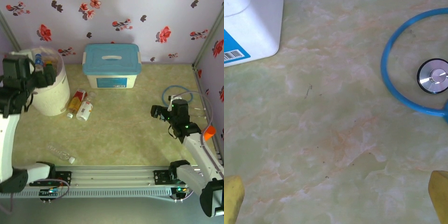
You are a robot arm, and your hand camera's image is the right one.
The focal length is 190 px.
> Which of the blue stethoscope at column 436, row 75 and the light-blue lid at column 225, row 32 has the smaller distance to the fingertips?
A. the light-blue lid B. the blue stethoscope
B
